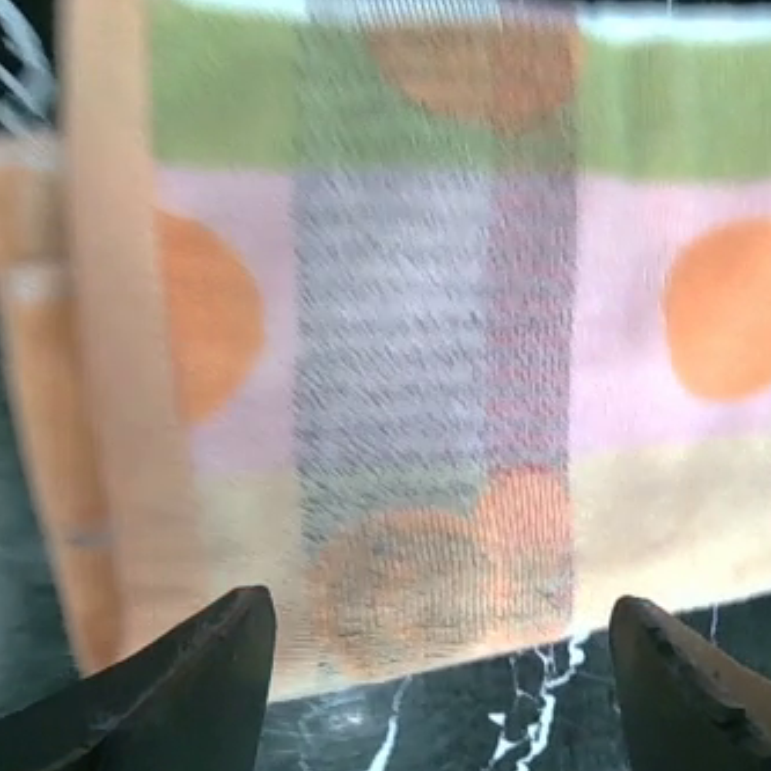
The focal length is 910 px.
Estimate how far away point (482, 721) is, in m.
0.24
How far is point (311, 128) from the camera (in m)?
0.18
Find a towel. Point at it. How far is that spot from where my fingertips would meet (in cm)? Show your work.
Where the fingertips would meet: at (440, 621), depth ~ 14.9 cm
Towel: at (461, 322), depth ~ 19.8 cm
Ahead = object depth - fingertip depth = 19.8 - 14.9 = 4.9 cm
Right of the fingertips ~ 0.4 cm
Down from the fingertips ~ -5.9 cm
Straight-line distance = sqrt(ahead**2 + right**2 + down**2) = sqrt(4.9**2 + 0.4**2 + (-5.9)**2) = 7.7 cm
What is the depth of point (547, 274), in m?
0.20
